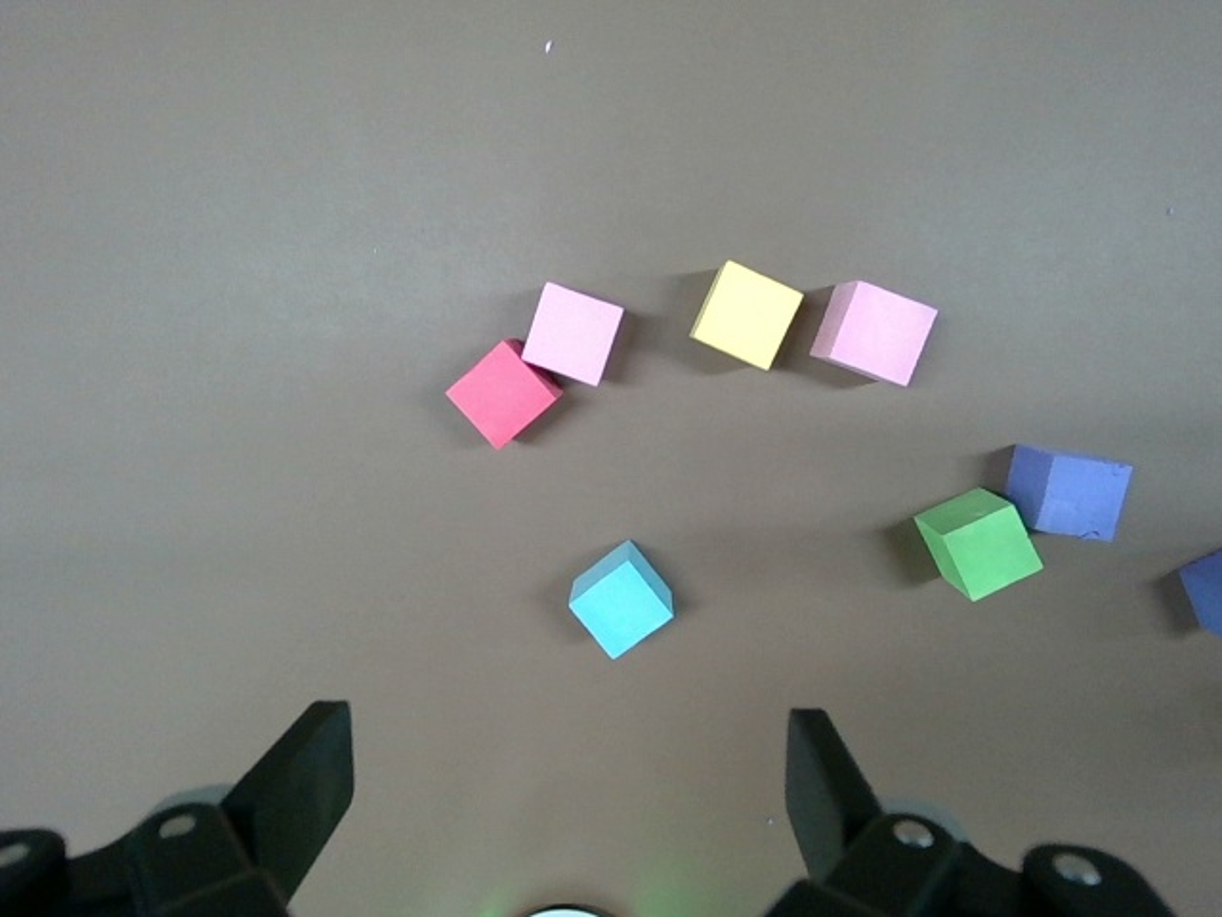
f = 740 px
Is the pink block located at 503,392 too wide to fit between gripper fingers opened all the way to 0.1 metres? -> Nope
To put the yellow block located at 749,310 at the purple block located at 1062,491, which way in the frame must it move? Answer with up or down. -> Down
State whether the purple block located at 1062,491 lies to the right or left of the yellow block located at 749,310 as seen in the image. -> Right
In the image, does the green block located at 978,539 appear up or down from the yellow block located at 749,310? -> Down
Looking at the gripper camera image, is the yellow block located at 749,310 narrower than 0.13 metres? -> Yep
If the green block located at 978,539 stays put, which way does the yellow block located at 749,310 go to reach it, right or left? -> Right
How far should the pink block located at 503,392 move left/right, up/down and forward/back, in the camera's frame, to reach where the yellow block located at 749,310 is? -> Right: 0.182 metres; up: 0.058 metres; back: 0.020 metres
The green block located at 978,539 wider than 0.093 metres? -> Nope
